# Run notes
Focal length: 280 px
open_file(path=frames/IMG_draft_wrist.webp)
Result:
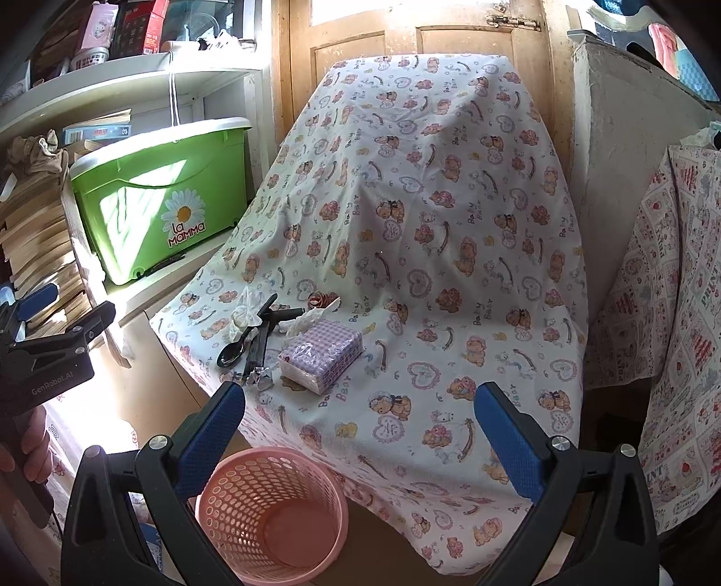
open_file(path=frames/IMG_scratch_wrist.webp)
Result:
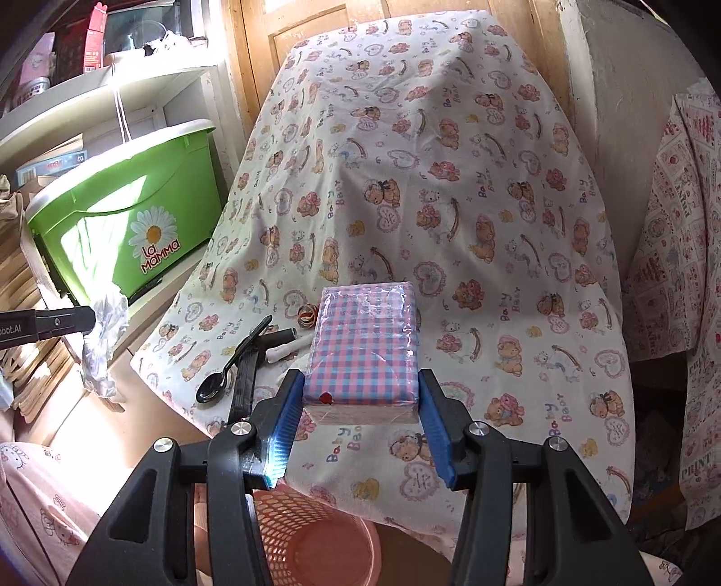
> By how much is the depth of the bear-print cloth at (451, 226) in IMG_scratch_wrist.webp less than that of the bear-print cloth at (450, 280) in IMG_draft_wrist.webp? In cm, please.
7.6
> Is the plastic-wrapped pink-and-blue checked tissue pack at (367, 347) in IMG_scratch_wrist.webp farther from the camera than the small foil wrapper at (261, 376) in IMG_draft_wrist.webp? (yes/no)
No.
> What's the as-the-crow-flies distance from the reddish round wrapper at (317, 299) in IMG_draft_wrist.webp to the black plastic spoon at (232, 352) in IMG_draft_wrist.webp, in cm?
13.1
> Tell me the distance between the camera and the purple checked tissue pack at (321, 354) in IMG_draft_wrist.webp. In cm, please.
25.1
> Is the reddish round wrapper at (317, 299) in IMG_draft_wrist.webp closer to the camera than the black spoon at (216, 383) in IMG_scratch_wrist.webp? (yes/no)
No.
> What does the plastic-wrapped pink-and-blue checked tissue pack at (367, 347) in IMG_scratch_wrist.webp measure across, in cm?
4.7
